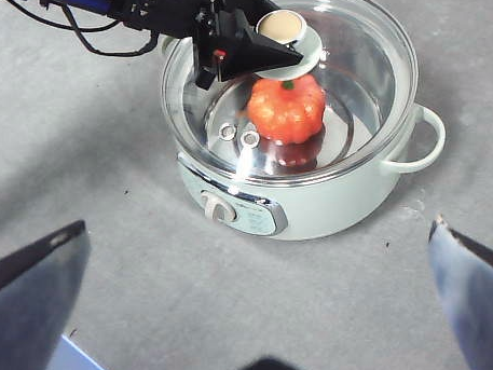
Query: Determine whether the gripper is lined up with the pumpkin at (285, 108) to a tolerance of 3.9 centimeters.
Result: No.
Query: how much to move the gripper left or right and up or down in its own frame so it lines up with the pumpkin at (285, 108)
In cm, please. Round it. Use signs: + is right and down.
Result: (3, 7)
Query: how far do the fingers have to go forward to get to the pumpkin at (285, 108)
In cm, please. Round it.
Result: 35
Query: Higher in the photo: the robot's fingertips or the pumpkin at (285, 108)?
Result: The pumpkin at (285, 108).
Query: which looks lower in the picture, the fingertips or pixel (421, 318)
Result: Pixel (421, 318).
